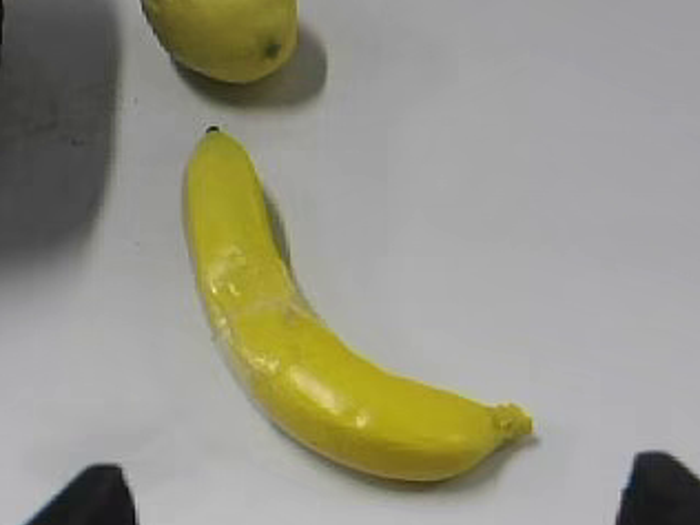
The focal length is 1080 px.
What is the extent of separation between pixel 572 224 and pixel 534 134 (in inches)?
2.03

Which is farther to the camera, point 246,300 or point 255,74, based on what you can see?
point 255,74

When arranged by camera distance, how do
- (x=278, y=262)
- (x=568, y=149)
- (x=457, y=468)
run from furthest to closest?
1. (x=568, y=149)
2. (x=278, y=262)
3. (x=457, y=468)

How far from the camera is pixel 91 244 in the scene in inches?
16.98

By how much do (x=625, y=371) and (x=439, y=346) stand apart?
0.07 meters

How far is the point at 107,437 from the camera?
375mm

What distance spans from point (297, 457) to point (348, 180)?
0.422 feet

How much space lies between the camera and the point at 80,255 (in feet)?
1.41

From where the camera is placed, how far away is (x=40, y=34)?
51.6 centimetres

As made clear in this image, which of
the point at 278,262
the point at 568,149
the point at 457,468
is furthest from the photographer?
the point at 568,149

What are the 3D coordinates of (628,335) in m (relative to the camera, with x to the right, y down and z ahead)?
(0.100, 0.026, 0.387)

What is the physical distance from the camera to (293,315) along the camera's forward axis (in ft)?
1.22

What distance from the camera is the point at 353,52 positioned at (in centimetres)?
49.5

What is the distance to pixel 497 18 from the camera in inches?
19.79

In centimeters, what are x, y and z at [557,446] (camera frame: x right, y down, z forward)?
(7.0, 6.2, 36.1)

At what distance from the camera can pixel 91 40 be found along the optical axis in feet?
1.68

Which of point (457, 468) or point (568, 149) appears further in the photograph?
point (568, 149)

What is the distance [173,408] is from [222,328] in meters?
0.03

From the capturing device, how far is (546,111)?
1.516 feet

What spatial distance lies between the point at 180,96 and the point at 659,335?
231 millimetres

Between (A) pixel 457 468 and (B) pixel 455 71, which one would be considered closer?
(A) pixel 457 468

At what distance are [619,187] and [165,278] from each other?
0.597 ft

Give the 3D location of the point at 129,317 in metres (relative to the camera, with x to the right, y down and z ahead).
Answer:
(-0.082, 0.021, 0.408)
